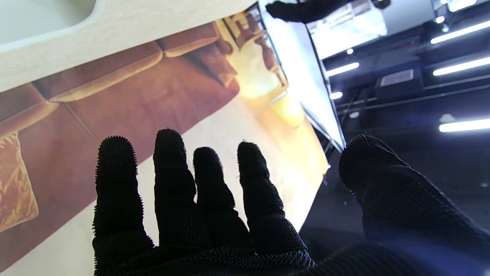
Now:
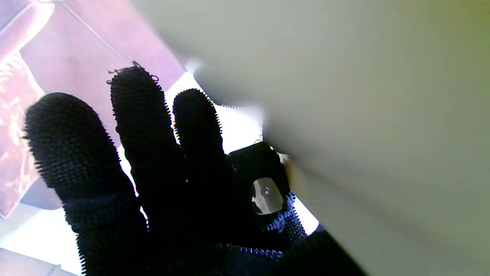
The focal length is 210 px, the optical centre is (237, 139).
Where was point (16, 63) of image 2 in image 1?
[11, 140]
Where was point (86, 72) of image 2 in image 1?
[66, 152]
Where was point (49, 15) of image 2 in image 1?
[52, 110]
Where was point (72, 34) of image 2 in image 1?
[65, 124]
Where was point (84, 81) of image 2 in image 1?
[61, 158]
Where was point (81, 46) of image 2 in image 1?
[69, 132]
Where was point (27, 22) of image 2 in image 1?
[33, 112]
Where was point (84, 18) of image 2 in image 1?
[79, 114]
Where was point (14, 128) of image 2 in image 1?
out of view
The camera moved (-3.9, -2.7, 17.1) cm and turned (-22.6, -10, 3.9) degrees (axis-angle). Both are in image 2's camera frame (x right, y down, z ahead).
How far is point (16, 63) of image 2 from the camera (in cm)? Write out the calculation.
In image 1: (11, 140)
Lens distortion: too large to triangulate
Estimated depth ≈ 42.8 cm
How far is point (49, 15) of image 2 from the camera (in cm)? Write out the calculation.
In image 1: (52, 110)
Lens distortion: small
Without the rotation = (52, 110) rotated by (22.6, 10, -3.9) degrees = (88, 38)
Disparity in x = 88 - 49 = 39 px
Pixels from centre = 88 - 237 = -149 px
Depth = (focal length × move right - pixels from centre × move ahead) / disparity = (210 × (-3.9) - (-149) × 17.1) / 39 = (-819 - (-2547.9)) / 39 = 1728.9 / 39 = 44.3 cm
